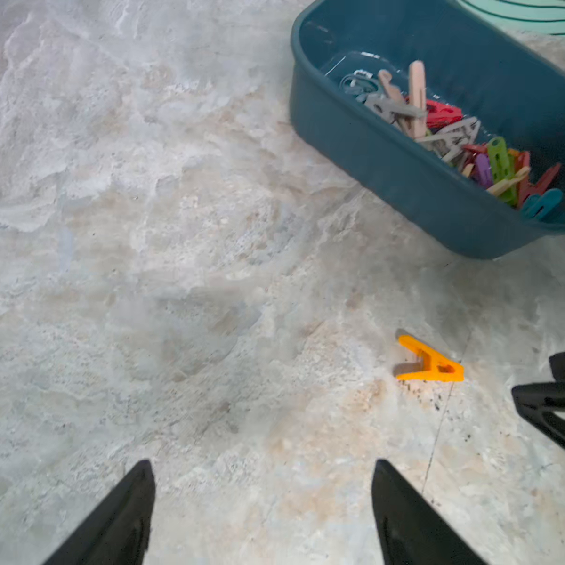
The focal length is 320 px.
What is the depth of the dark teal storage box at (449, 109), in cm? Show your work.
Actual span ≈ 17.0 cm
Edges: (386, 202), (503, 33)
Span in the image = √((503 - 386)² + (202 - 33)²) = 206 px
Distance = focal length × actual span / span in the image = 320 × 17.0 / 206 = 26.4 cm
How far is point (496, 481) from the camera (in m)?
0.203
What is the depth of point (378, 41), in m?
0.310
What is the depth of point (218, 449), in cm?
19.0
